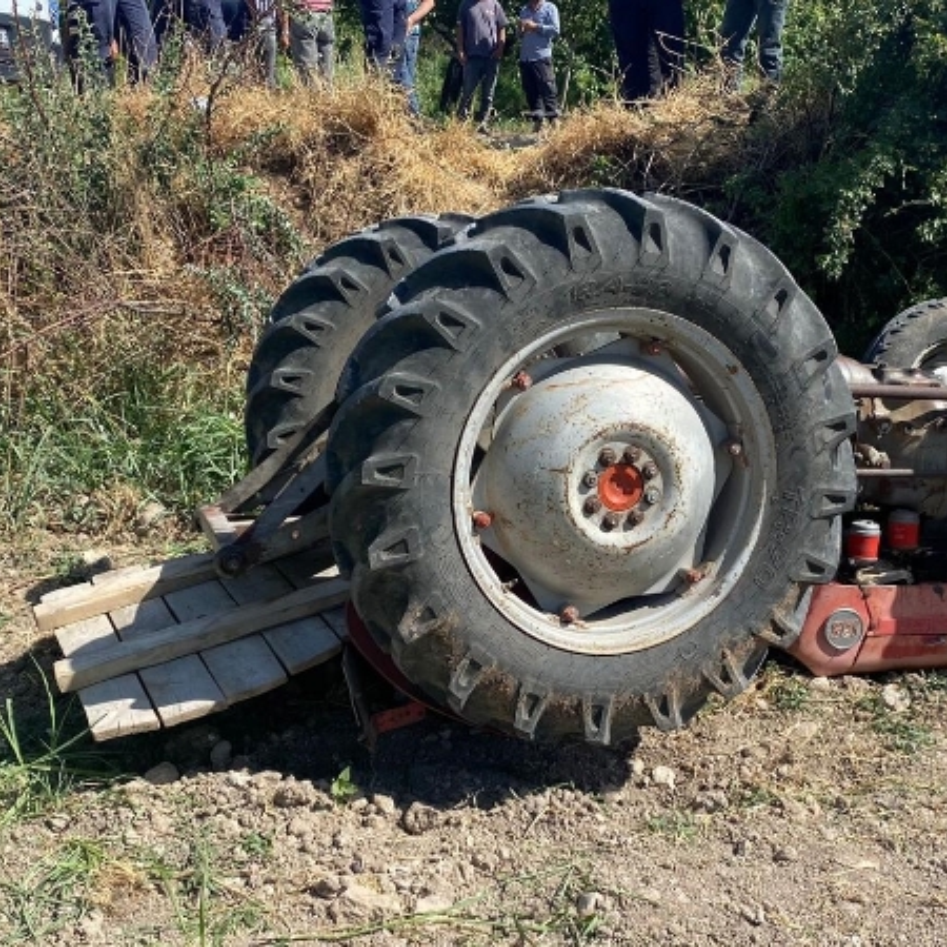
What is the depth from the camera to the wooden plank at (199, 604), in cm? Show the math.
Opposite edges: (171, 612), (228, 594)
Actual size parallel to the image plane ≈ 18.4 cm
Size in the image = sqrt((228 - 171)^2 + (612 - 594)^2) = 60 px
Focal length ≈ 1380 px
Distance = focal length * actual size / size in the image = 1380 * 18.4 / 60 = 423.2 cm
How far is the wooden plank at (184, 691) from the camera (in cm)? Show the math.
Opposite edges: (151, 700), (214, 679)
Actual size parallel to the image plane ≈ 18.2 cm
Size in the image = sqrt((214 - 151)^2 + (700 - 679)^2) = 66 px
Distance = focal length * actual size / size in the image = 1380 * 18.2 / 66 = 380.5 cm
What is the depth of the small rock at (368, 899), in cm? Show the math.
Opposite edges: (341, 893), (401, 908)
Actual size parallel to the image plane ≈ 14.8 cm
Size in the image = sqrt((401 - 341)^2 + (908 - 893)^2) = 62 px
Distance = focal length * actual size / size in the image = 1380 * 14.8 / 62 = 329.4 cm
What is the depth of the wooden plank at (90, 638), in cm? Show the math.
Opposite edges: (58, 644), (113, 627)
Actual size parallel to the image plane ≈ 17.2 cm
Size in the image = sqrt((113 - 58)^2 + (644 - 627)^2) = 58 px
Distance = focal length * actual size / size in the image = 1380 * 17.2 / 58 = 409.2 cm
